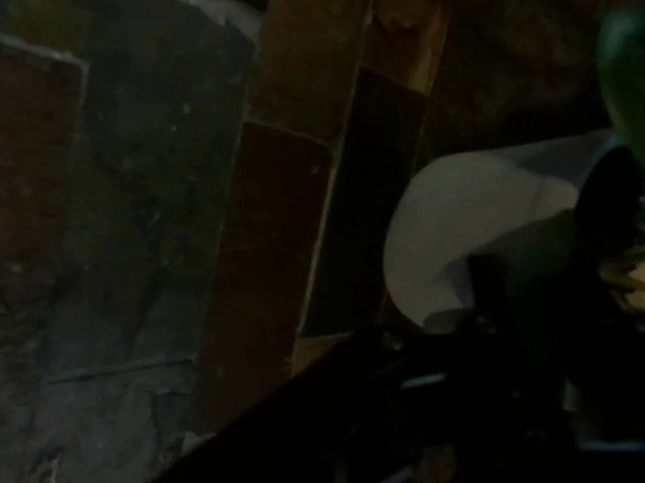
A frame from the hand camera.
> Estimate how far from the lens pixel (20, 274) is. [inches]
around 5.8 in
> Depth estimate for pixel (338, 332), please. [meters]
around 0.254 m
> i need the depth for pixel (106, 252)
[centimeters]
around 16.4 cm
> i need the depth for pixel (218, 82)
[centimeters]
around 17.9 cm
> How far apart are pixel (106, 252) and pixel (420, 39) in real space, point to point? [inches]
around 5.8 in
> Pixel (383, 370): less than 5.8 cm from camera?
no
